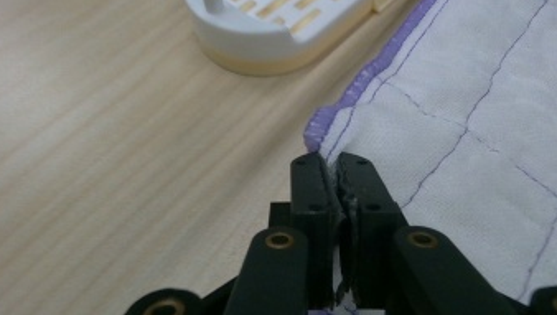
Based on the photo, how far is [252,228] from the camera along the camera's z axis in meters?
0.129

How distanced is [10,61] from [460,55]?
205mm

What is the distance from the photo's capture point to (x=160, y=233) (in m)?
0.130

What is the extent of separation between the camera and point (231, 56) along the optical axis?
155mm

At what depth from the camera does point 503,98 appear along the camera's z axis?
0.139 meters

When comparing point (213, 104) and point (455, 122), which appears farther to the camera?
point (213, 104)

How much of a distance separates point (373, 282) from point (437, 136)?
0.070 meters

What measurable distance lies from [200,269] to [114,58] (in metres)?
0.109

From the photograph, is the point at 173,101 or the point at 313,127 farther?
the point at 173,101

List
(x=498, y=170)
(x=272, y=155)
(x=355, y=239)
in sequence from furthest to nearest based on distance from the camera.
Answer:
(x=272, y=155), (x=498, y=170), (x=355, y=239)

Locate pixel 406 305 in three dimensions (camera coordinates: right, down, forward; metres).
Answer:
(0.024, 0.028, 0.065)

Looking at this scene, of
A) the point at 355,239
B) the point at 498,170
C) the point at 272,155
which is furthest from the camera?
the point at 272,155

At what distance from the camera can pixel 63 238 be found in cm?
13.1

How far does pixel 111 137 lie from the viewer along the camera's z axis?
150 millimetres

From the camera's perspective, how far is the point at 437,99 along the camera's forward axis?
136 millimetres

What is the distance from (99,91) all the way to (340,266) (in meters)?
0.132

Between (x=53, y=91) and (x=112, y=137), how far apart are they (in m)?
0.040

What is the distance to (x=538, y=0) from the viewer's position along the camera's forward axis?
166mm

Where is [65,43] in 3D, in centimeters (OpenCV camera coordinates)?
(-10.2, -5.5, 17.7)

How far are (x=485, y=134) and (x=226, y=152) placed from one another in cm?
9.8

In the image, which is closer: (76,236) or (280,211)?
(280,211)

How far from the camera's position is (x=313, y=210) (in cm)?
7.7

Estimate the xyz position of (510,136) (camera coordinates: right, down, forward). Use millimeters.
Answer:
(86, -8, 127)
